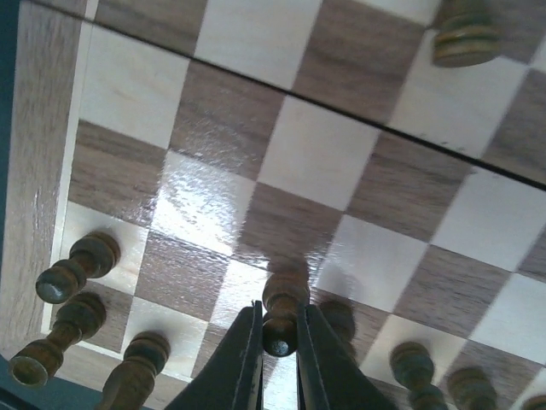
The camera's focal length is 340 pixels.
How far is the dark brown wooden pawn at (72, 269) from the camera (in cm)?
10.6
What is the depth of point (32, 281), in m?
0.130
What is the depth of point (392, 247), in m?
0.113
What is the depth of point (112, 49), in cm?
10.0
